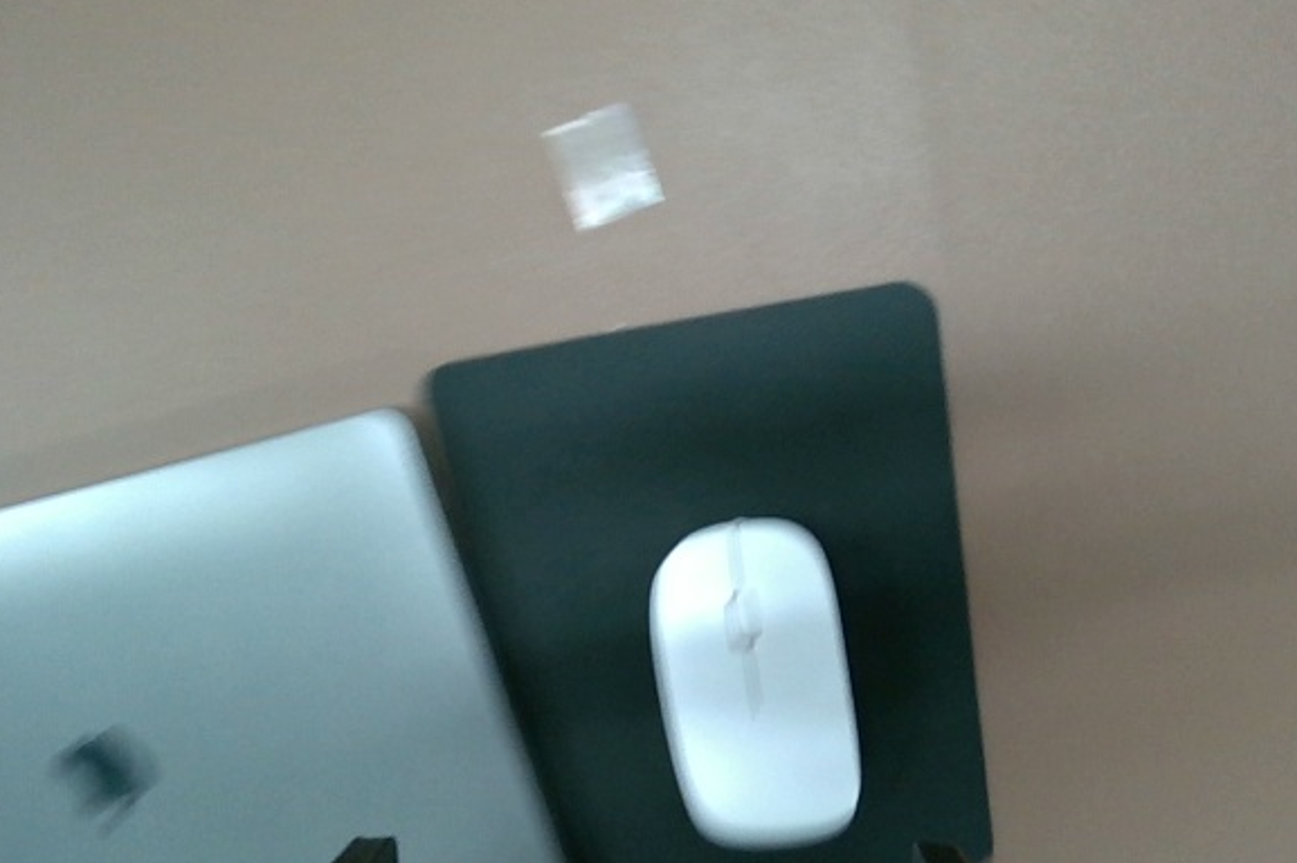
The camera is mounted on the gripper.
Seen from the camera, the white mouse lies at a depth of 28 cm.
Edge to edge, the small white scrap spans 3 cm.
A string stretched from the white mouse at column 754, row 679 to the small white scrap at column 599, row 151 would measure 17 cm.
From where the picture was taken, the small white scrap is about 25 cm away.
